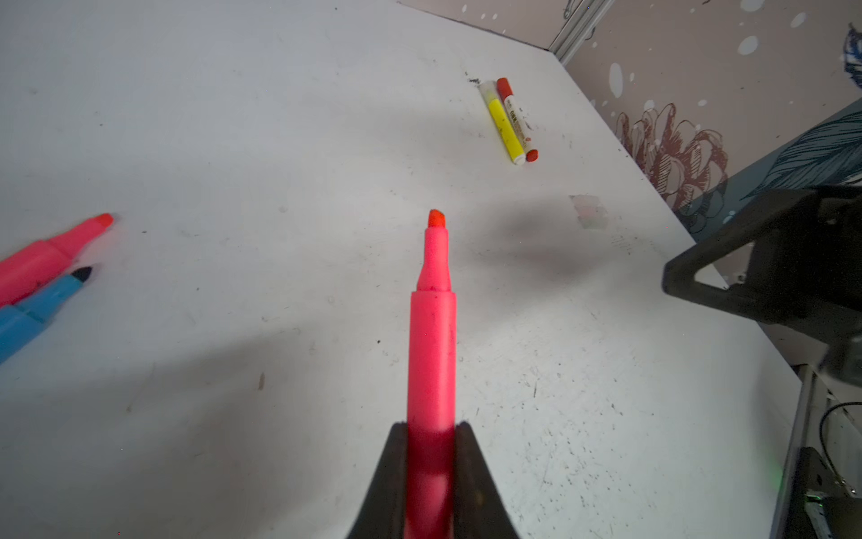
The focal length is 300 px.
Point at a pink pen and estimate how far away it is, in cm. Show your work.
Location: (432, 300)
Endpoints: (408, 374), (454, 375)
Apparent span = sqrt((454 - 408)**2 + (375 - 374)**2) = 46 px
Actual span ~ 1.4 cm
Distance = focal length * actual span / apparent span = 300 * 1.4 / 46 = 9.1 cm
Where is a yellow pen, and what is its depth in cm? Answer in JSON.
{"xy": [489, 86], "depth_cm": 43.4}
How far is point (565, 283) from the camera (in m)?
0.313
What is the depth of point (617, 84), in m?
0.637
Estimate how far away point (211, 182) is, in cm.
19.7
